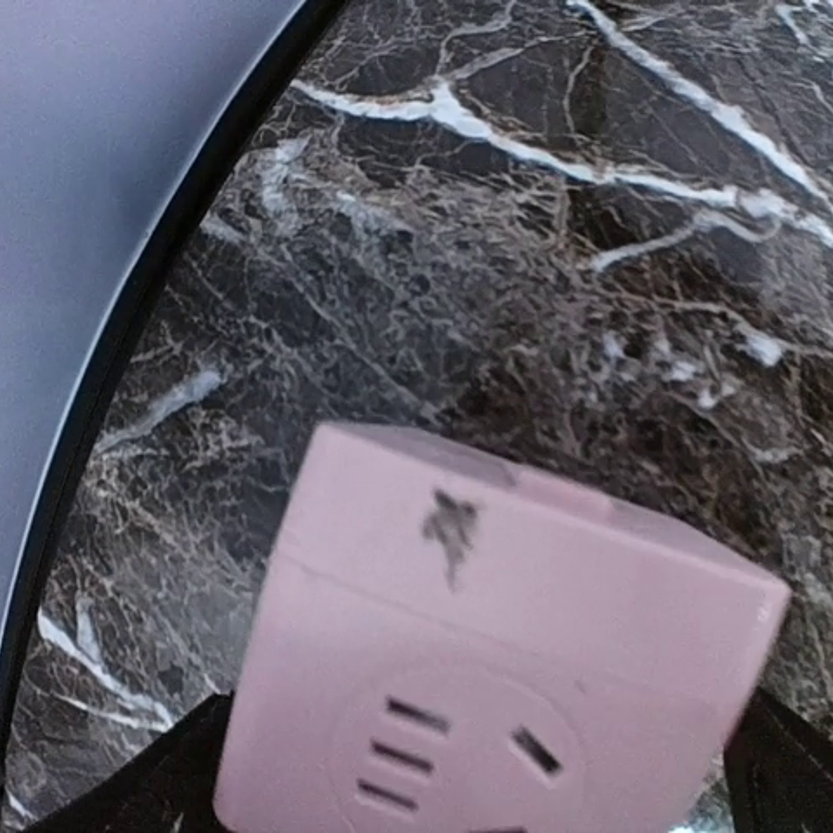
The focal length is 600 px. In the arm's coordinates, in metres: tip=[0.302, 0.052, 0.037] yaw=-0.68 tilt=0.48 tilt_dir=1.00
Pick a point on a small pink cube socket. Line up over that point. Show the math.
Small pink cube socket: at (497, 646)
Where the gripper would land: (500, 678)
Offset right in the image ≈ 0.002 m
Offset up in the image ≈ 0.027 m
Image right, in the arm's axes = (cos(yaw), sin(yaw)) = (cos(-0.68), sin(-0.68)) = (0.778, -0.629)
Image up, in the arm's axes = (-sin(yaw), cos(yaw)) = (0.629, 0.778)
Move = offset right × image right + offset up × image up = 0.002 × (0.778, -0.629) + 0.027 × (0.629, 0.778) = (0.019, 0.020) m
Target = tip + move = (0.302, 0.052) + (0.019, 0.020) = (0.321, 0.072) m
Distance to move = √(0.019² + 0.020²) = 0.028 m
Lined up before moving (within 0.02 m)? 0.028 ≥ 0.02, so no
